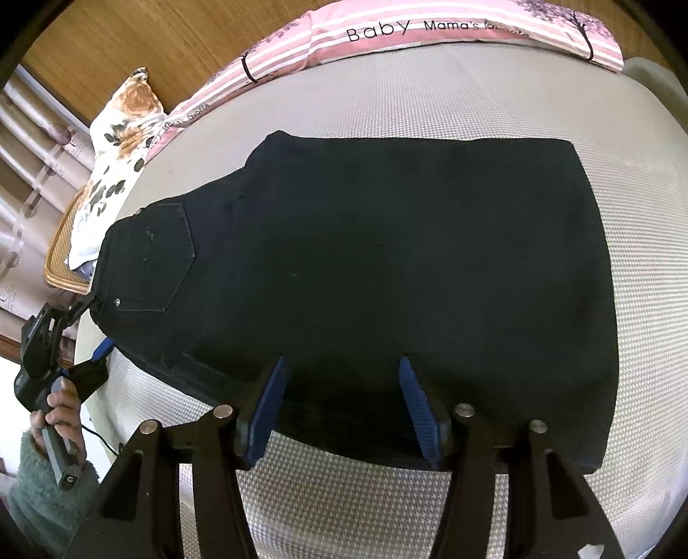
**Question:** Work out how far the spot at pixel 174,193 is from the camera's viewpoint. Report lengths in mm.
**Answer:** 317 mm.

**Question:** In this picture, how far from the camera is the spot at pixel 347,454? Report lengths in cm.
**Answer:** 12 cm.

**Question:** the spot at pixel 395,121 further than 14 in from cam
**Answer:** Nope.

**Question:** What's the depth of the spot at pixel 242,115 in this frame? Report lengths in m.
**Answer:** 0.33 m.

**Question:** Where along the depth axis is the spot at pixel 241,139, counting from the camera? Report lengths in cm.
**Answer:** 29 cm.

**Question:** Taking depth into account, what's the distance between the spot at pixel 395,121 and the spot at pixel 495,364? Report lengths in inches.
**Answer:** 8 in.

